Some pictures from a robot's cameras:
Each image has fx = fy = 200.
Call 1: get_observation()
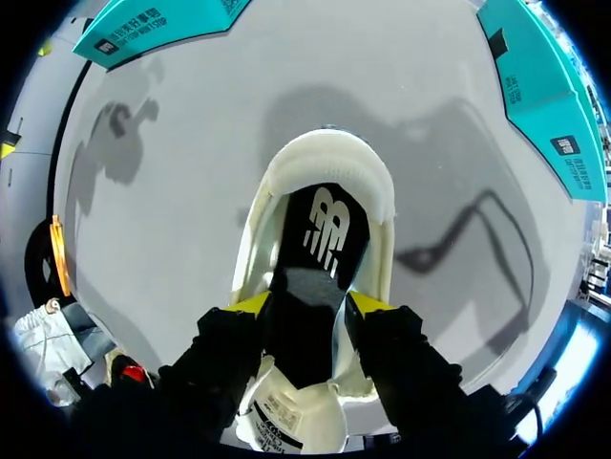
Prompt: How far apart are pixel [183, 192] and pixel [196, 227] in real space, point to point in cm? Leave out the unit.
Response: 4.0

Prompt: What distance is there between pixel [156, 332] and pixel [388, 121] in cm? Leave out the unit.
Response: 41.4

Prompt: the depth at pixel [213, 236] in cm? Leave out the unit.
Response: 18.9

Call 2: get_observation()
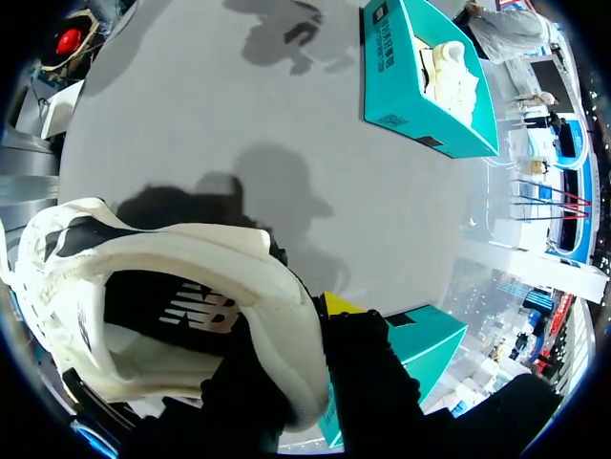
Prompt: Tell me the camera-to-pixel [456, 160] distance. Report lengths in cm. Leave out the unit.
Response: 41.6

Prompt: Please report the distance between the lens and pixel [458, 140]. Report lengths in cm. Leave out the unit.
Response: 29.1

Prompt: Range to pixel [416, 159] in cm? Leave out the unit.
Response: 36.9

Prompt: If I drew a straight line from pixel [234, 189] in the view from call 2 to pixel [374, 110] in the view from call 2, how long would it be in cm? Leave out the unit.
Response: 25.9

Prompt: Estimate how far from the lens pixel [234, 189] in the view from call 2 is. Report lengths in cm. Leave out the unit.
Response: 27.7

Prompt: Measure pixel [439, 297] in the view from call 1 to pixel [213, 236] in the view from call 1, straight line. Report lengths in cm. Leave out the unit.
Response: 25.4

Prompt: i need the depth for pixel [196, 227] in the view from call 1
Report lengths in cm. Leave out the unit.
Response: 19.0

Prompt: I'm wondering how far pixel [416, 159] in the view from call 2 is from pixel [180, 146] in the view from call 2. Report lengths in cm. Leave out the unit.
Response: 43.4

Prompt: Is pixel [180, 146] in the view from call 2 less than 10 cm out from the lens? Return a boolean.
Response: false

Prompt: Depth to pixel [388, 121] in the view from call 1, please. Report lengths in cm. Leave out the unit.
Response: 16.7

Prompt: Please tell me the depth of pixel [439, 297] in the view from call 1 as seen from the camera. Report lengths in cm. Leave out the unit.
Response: 18.1

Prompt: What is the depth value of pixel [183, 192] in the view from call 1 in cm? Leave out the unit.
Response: 18.7

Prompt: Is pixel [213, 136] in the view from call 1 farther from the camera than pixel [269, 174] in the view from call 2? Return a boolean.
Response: false

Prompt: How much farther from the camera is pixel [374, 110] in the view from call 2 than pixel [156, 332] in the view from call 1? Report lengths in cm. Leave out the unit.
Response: 7.9

